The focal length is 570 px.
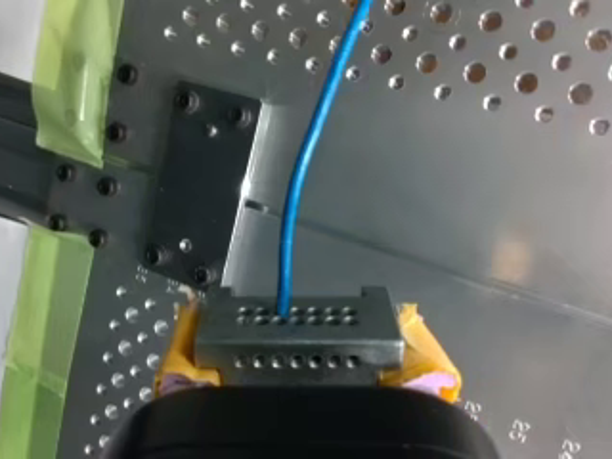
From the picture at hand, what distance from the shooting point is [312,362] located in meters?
0.111

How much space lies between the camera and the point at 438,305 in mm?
249

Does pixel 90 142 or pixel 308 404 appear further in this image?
pixel 90 142

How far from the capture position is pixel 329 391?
3.27 inches

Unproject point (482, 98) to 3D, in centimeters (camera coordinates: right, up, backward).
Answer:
(7.1, 5.2, -23.6)

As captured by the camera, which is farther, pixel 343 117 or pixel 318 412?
pixel 343 117

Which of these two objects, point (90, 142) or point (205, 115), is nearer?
point (205, 115)

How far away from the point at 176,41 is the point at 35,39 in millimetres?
91

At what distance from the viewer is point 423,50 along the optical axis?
0.243 metres

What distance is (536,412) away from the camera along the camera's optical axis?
23.7 cm

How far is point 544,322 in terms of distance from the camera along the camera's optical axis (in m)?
0.234

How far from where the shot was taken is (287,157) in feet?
0.888

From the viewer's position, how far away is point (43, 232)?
0.333 m

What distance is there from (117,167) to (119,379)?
120 mm

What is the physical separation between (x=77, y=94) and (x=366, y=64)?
0.160m

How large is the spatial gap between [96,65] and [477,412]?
10.02 inches

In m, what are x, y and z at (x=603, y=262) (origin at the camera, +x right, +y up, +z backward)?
(0.113, -0.013, -0.224)
